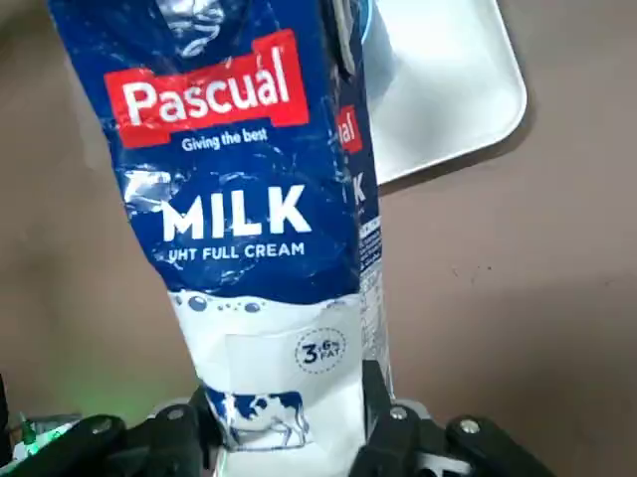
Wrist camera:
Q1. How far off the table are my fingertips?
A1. 21.9 cm

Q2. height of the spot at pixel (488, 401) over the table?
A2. 0.0 cm

